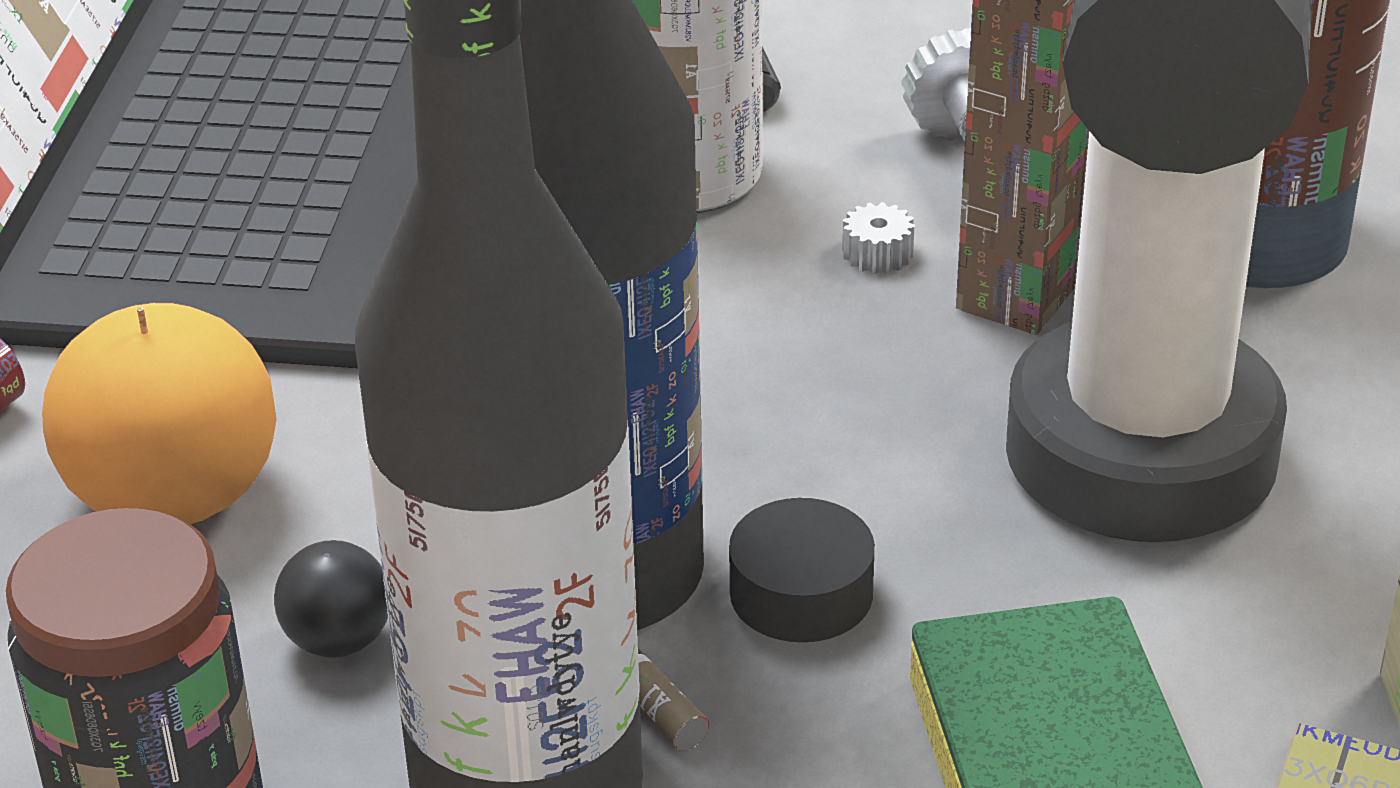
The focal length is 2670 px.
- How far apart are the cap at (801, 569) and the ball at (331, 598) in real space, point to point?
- Approximately 160 millimeters
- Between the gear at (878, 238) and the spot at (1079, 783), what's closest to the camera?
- The spot at (1079, 783)
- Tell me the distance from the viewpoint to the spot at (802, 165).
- Approximately 1148 millimeters
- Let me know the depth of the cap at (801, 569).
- Approximately 916 millimeters
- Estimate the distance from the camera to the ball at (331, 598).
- Approximately 892 millimeters
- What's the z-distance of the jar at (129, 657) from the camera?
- Approximately 778 millimeters
